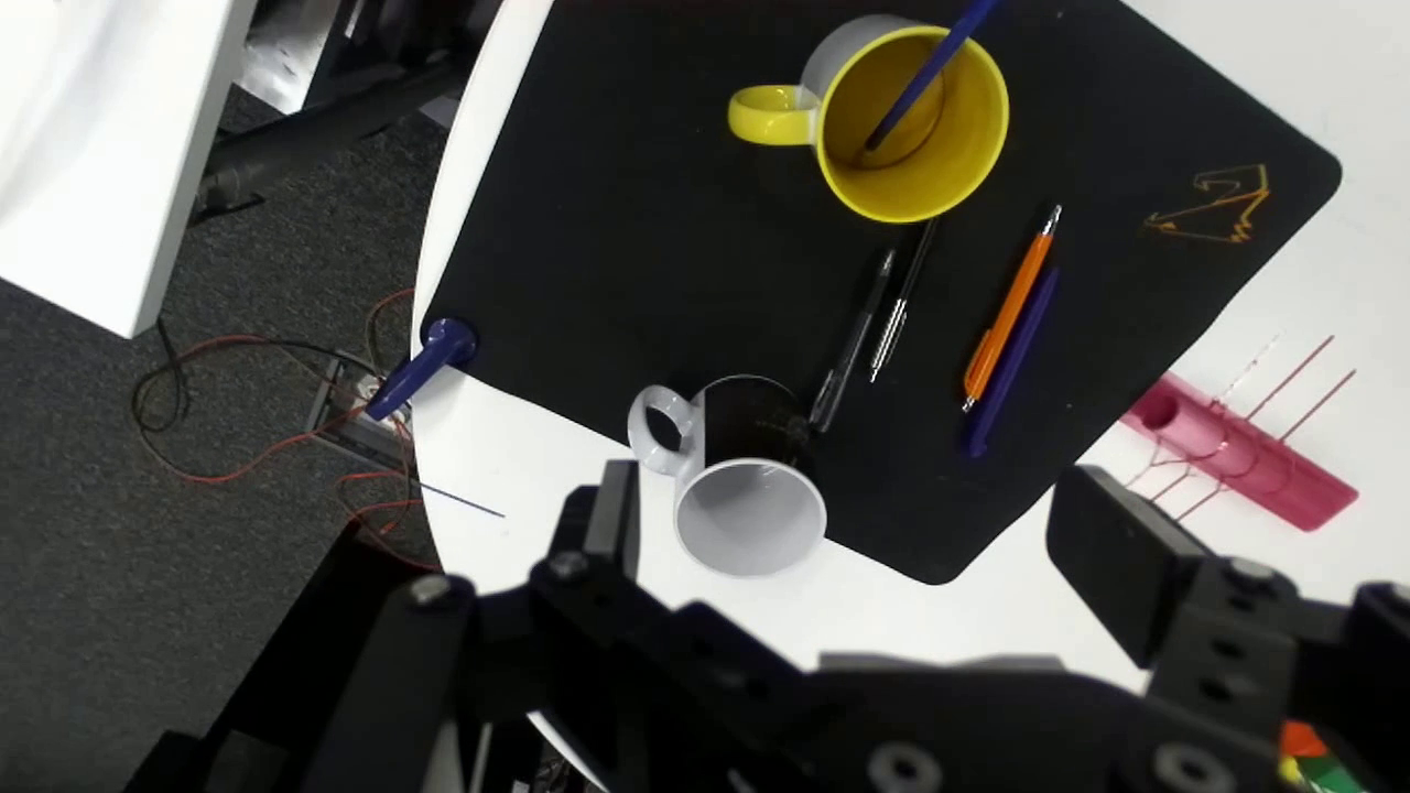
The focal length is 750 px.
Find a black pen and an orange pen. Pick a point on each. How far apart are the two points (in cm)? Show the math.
Black pen: at (830, 398), depth ≈ 49.5 cm
Orange pen: at (996, 337), depth ≈ 46.7 cm
Gap across the image ≈ 10.5 cm
Depth gap = 49.5 − 46.7 = 2.8 cm
Straight-line distance = √(gap across the image² + depth gap²) = √(10.5² + 2.8²) = 10.9 cm
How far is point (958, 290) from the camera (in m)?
0.462
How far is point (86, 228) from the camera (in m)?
0.473
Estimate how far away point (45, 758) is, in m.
1.944
